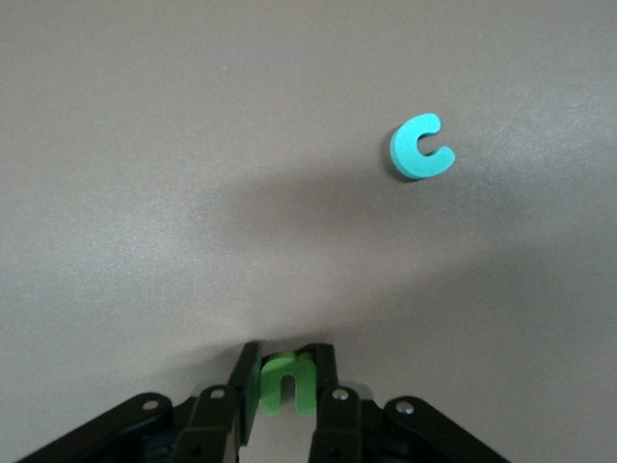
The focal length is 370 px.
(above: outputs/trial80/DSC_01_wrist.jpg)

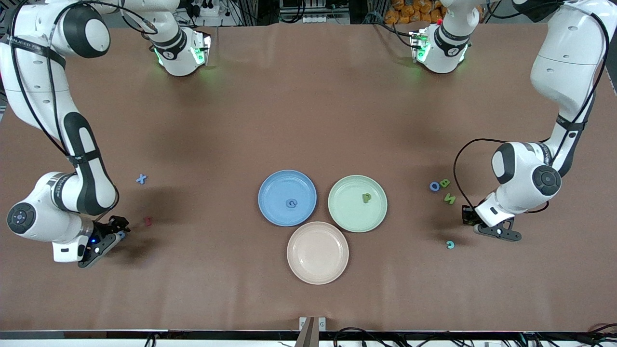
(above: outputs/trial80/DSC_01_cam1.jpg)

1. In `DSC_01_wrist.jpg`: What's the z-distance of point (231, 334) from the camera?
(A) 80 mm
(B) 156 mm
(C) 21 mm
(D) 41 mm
B
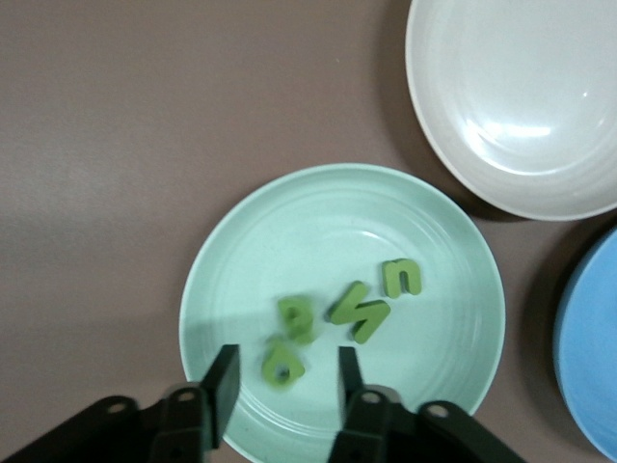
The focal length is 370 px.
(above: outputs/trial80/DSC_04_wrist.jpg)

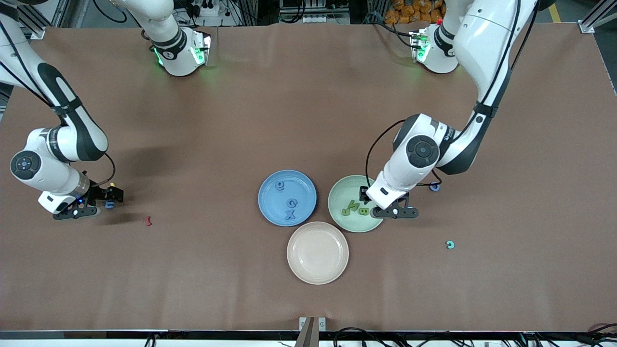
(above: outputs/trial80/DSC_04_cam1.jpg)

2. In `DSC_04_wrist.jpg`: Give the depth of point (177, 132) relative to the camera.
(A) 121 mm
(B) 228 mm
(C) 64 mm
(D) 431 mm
B
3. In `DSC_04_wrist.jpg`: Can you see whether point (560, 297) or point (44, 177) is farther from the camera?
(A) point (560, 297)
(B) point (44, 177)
A
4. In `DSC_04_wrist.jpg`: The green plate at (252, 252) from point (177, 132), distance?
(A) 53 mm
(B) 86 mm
B
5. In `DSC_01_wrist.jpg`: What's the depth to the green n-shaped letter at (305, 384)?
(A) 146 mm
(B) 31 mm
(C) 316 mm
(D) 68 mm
A
